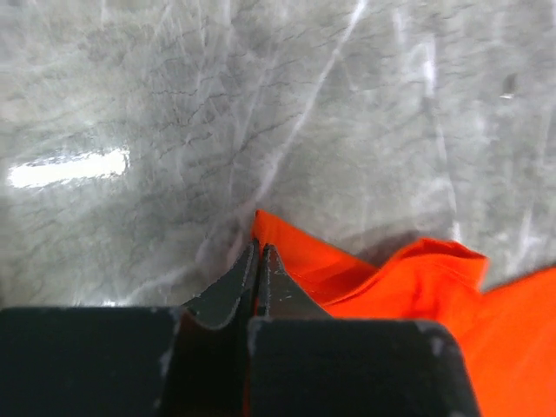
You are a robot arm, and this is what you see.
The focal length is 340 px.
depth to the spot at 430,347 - 3.2 centimetres
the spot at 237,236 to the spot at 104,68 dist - 9.1 centimetres
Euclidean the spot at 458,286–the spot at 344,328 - 20.2 centimetres
